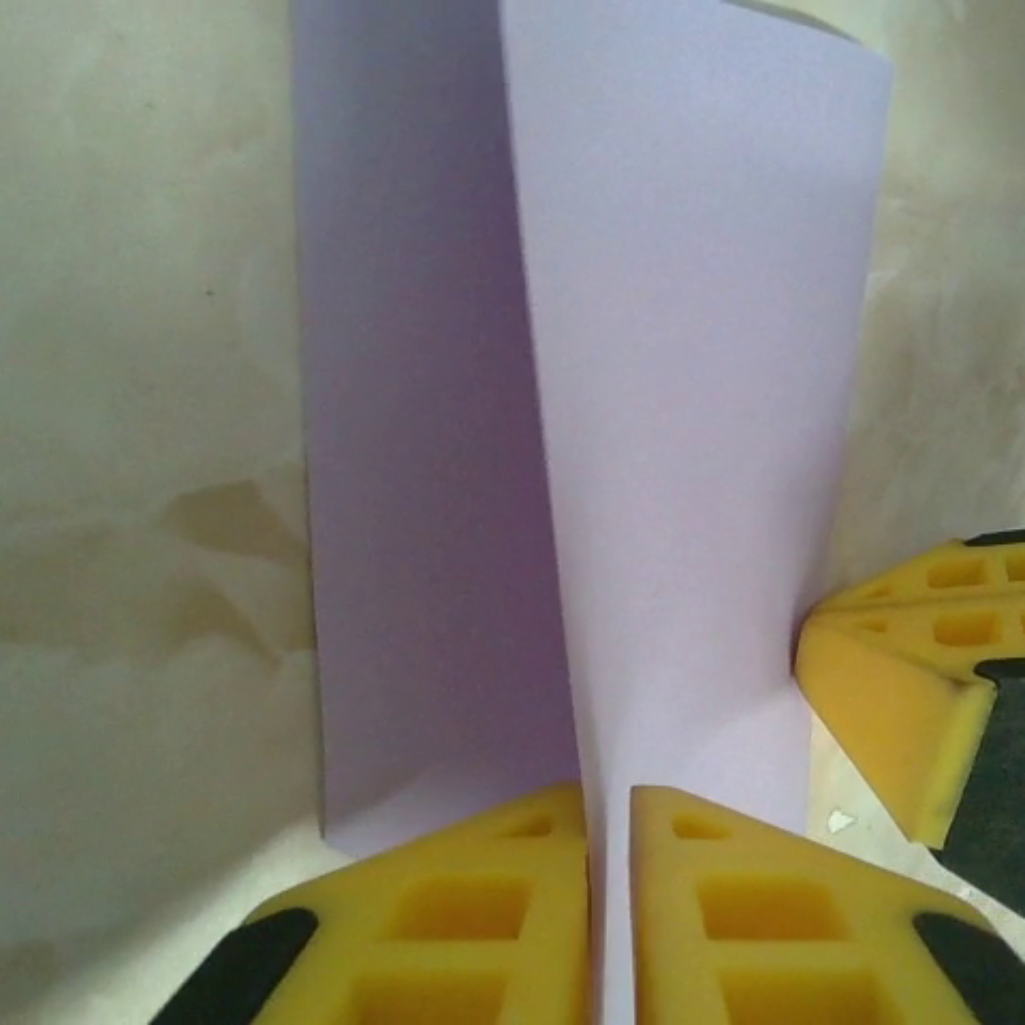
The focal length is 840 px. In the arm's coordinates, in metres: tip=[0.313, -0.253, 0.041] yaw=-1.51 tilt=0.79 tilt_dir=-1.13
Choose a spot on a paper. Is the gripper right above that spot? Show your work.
Paper: pixel (695, 150)
Going straight down, the gripper lands at: (495, 756)
Offset right in the picture ≈ 0.035 m
Offset up in the picture ≈ 0.080 m
Picture right, in the arm's axes = (cos(yaw), sin(yaw)) = (cos(-1.51), sin(-1.51)) = (0.061, -0.998)
Picture up, in the arm's axes = (-sin(yaw), cos(yaw)) = (0.998, 0.061)
Move = offset right × picture right + offset up × picture up = 0.035 × (0.061, -0.998) + 0.080 × (0.998, 0.061) = (0.082, -0.030) m
Target = tip + move = (0.313, -0.253) + (0.082, -0.030) = (0.395, -0.283) m
Distance to move = √(0.082² + (-0.030)²) = 0.087 m
Lined up (within 0.02 m)? 0.087 ≥ 0.02, so no
